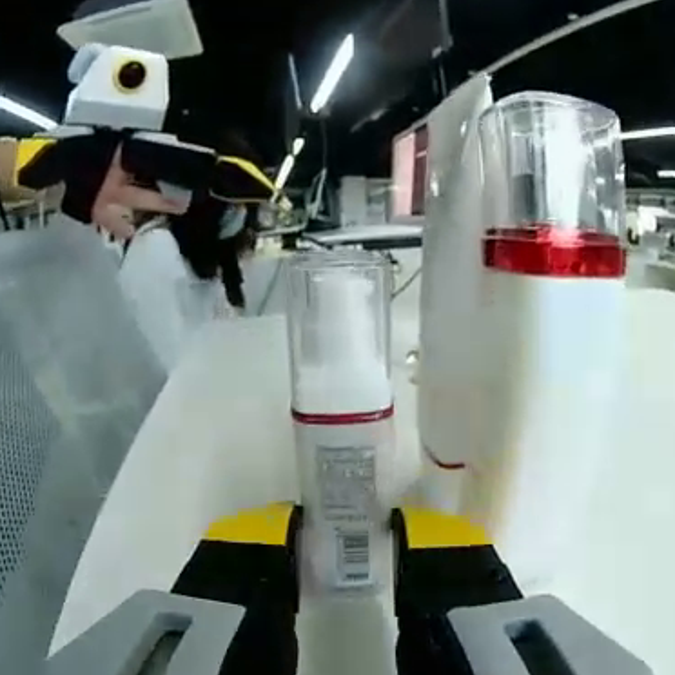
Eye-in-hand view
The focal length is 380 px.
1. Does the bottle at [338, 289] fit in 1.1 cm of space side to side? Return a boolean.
False
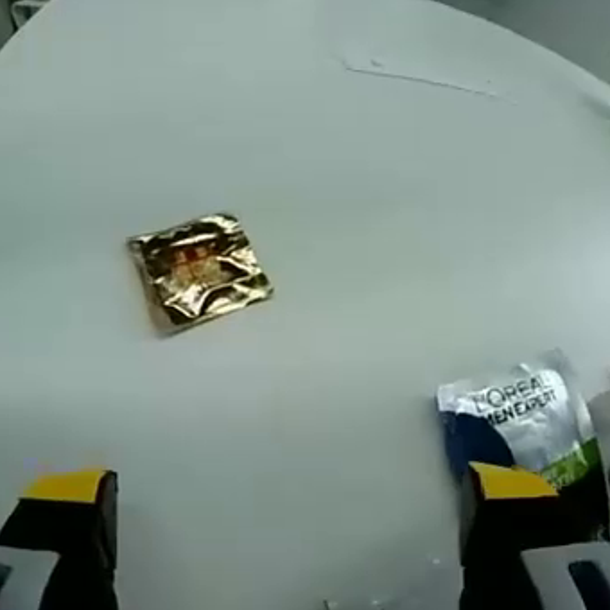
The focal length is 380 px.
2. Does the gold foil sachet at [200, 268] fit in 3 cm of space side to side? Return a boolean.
False
